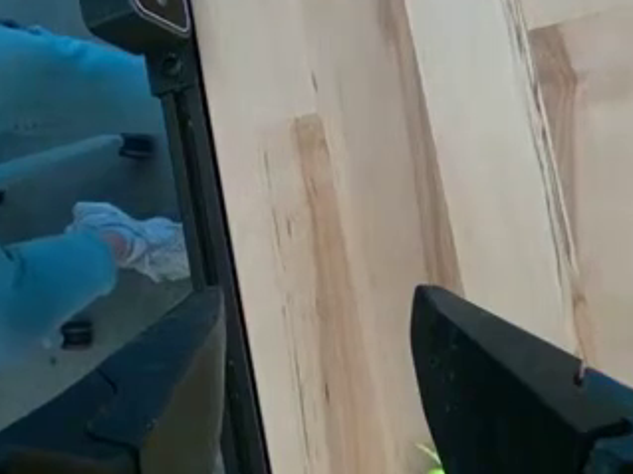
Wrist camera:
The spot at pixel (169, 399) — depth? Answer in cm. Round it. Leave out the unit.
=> 7
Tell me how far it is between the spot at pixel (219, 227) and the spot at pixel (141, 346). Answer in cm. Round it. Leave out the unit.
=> 21
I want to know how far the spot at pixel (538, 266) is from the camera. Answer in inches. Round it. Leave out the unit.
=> 10
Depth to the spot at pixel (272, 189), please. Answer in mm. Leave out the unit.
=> 285
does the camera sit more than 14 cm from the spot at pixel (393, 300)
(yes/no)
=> Yes
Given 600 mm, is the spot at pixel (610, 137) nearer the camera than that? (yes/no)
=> Yes
